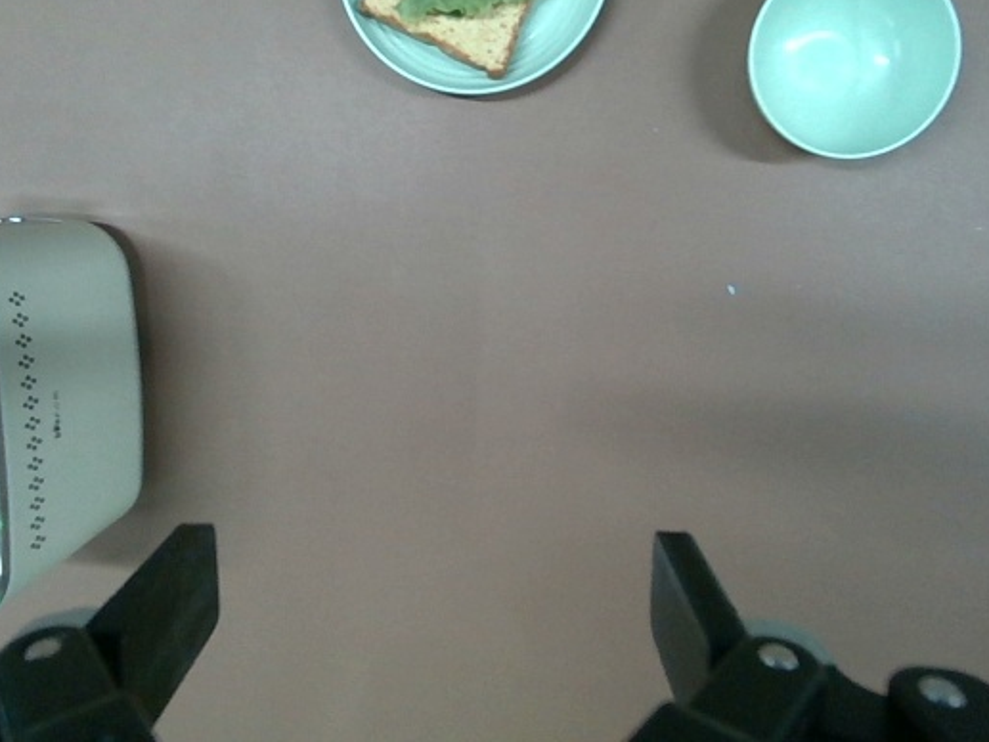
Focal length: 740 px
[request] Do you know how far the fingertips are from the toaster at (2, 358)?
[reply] 39.9 cm.
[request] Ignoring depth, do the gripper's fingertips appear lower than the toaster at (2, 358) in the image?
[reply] Yes.
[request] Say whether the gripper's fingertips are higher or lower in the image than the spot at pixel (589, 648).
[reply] Higher.
